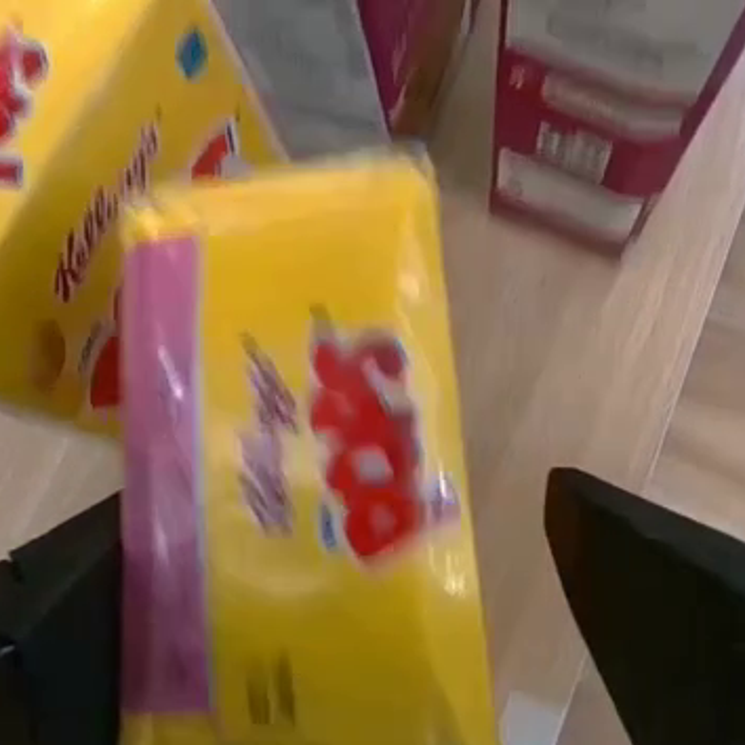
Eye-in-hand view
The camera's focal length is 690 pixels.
[request] What's the depth to the yellow cereal box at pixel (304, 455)?
A: 0.074 m B: 0.104 m
[reply] A
[request] need to line the fingers up with the yellow cereal box, which way, left or right?
A: left B: right
[reply] A
[request] What's the image-vertical offset of the yellow cereal box from the gripper's line in the wrist camera?
A: up 0.022 m B: down 0.022 m
[reply] A
